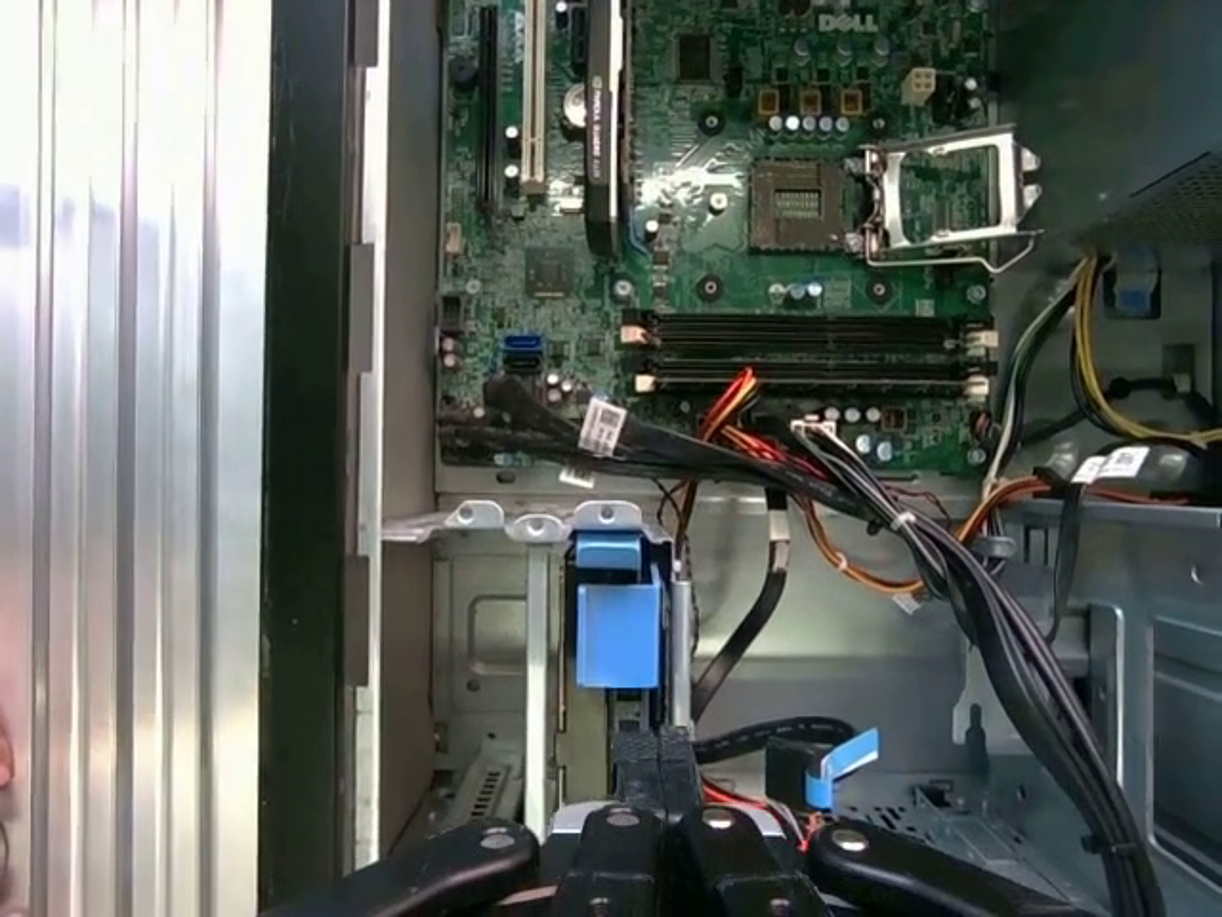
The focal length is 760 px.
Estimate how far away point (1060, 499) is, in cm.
27.5
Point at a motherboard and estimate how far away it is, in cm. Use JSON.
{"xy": [697, 190], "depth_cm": 33.7}
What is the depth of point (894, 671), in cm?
34.9
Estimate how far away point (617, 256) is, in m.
0.312
